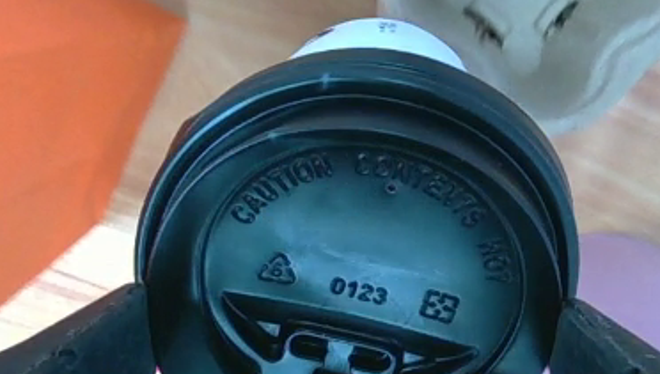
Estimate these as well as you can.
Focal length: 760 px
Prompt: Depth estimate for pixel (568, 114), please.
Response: Relative to the camera, pixel (568, 114) sits at a depth of 280 millimetres.

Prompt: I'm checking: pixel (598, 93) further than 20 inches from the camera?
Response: No

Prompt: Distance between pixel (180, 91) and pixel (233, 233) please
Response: The segment joining pixel (180, 91) and pixel (233, 233) has a length of 242 millimetres.

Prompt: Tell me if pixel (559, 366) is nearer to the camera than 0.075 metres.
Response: No

